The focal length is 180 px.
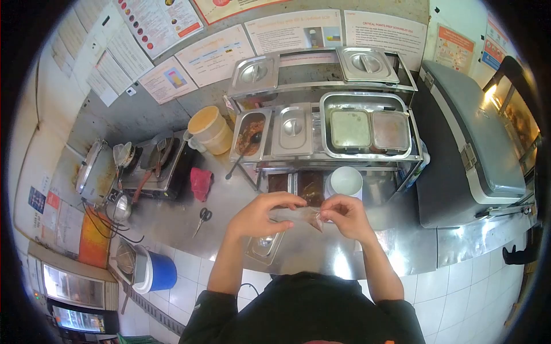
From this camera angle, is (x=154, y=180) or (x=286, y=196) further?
(x=154, y=180)

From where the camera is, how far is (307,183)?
2.084 ft

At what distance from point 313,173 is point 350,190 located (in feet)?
0.505

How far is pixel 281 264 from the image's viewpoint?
1.926 feet

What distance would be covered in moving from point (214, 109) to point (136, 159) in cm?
81.5

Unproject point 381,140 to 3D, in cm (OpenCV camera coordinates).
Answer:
(25.7, -10.1, 37.9)

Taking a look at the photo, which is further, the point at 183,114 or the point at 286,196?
the point at 183,114

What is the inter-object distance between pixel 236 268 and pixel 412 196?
644 mm

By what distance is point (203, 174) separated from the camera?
2.589 feet

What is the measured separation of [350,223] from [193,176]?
72.9 centimetres

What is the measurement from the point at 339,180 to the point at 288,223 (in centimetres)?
31.5

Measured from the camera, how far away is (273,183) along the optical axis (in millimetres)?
684

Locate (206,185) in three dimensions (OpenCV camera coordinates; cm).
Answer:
(-33.3, 2.1, 75.9)

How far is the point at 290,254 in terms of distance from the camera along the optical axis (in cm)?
58.7

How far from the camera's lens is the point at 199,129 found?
2.225 ft

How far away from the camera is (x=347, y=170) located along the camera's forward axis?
55.5cm

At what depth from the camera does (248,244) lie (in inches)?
23.94

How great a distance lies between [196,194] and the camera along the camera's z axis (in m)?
0.739

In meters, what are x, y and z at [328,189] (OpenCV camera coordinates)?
(0.175, 0.029, 0.609)

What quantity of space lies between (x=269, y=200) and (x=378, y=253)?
0.254m
